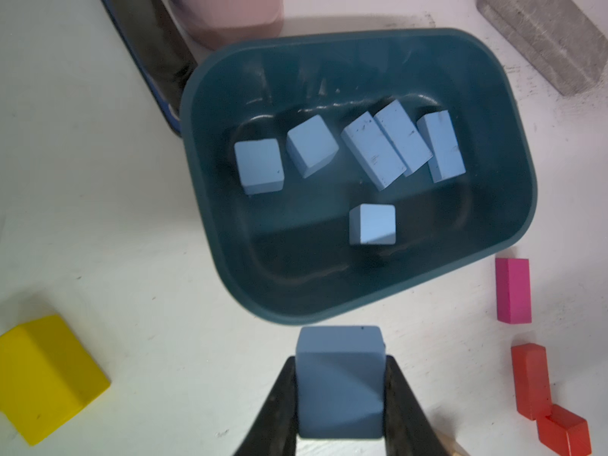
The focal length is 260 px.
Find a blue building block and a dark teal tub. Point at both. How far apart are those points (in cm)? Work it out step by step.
Blue building block: pixel (340, 389), depth ≈ 8.4 cm
Dark teal tub: pixel (507, 165), depth ≈ 22.6 cm
Gap across the image ≈ 17.7 cm
Depth gap = 22.6 - 8.4 = 14.2 cm
Straight-line distance = √(gap across the image² + depth gap²) = √(17.7² + 14.2²) = 22.7 cm
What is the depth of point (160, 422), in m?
0.179
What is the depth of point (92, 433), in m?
0.169
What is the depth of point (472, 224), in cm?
24.7
